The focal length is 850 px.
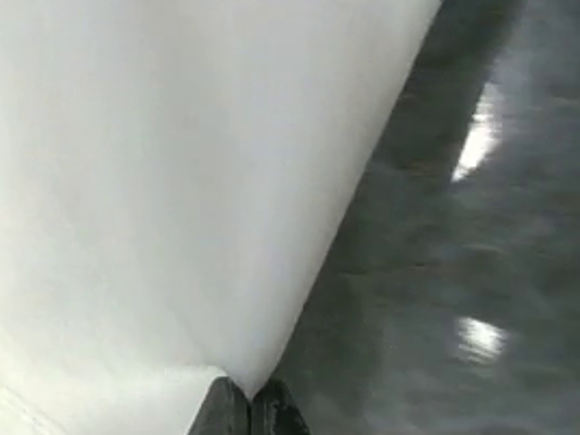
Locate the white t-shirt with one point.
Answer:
[115,40]

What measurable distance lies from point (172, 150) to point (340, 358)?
2.16 inches

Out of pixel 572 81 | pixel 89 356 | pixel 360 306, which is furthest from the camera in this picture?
pixel 89 356

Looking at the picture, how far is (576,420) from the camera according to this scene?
156mm

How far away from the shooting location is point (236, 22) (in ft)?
0.504

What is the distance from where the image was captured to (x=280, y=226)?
15.9 centimetres

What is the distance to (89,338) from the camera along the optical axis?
193 mm

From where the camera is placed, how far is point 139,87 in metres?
0.168

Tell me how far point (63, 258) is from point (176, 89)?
5.2 centimetres

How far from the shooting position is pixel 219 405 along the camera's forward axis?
0.412 ft

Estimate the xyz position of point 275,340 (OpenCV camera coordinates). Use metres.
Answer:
(-0.003, 0.024, 0.164)

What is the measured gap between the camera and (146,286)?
180 millimetres

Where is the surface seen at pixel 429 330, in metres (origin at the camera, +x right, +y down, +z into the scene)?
(0.027, 0.022, 0.164)

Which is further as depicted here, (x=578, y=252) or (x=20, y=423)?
(x=20, y=423)

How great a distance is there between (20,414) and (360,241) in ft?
0.343

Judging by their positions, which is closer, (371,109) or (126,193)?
(371,109)

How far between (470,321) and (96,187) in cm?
8.2

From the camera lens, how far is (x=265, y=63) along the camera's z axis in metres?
0.153
